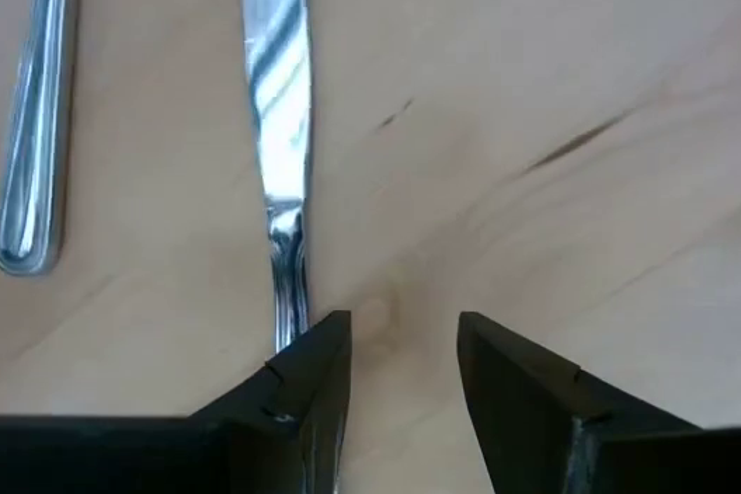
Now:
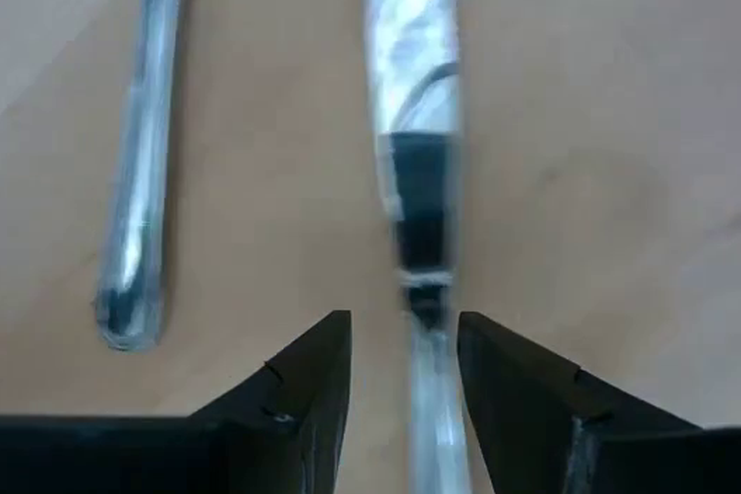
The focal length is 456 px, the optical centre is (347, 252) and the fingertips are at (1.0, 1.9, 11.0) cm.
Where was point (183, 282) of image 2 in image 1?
[76, 220]
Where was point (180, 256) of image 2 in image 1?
[73, 196]
